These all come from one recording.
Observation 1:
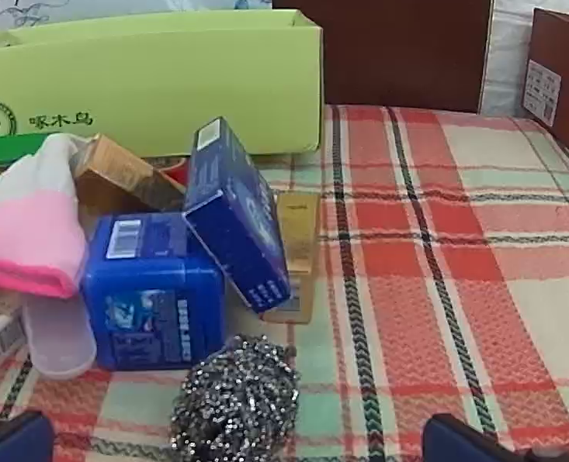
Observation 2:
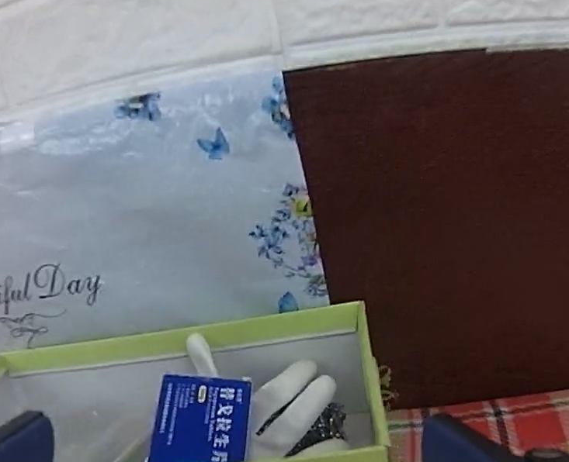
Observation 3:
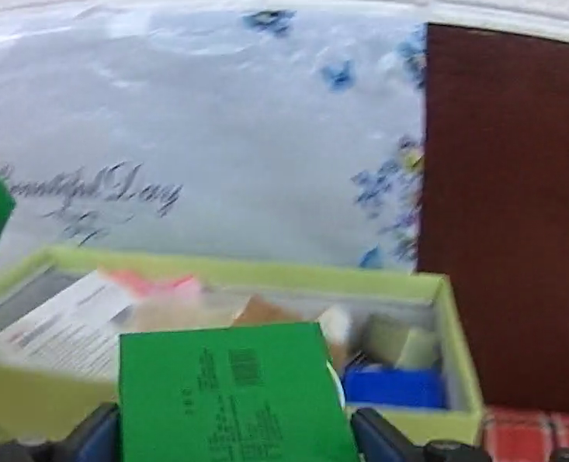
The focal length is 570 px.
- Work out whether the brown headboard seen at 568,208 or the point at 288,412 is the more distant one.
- That would be the brown headboard seen at 568,208.
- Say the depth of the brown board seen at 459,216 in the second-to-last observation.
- Maybe 0.354 meters.
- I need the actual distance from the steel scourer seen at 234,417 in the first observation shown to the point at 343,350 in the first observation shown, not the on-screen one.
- Estimated: 0.093 meters.
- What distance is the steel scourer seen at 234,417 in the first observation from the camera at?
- Roughly 0.184 meters from the viewpoint.
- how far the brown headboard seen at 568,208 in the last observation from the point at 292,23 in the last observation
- Just about 0.200 meters.
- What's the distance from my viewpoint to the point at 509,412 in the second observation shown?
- Depth: 0.364 meters.
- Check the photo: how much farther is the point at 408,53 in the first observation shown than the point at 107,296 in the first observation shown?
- About 0.306 meters.
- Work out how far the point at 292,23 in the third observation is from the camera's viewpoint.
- Maybe 0.331 meters.
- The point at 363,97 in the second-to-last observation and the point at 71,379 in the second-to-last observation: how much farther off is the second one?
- It's 0.061 meters deeper.
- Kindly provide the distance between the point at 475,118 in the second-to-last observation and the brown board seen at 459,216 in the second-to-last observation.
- Approximately 0.062 meters.
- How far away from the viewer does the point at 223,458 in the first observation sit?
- Depth: 0.179 meters.
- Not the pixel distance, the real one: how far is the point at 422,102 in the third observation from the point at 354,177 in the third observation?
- About 0.062 meters apart.
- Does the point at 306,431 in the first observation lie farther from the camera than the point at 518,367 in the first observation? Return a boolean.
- False
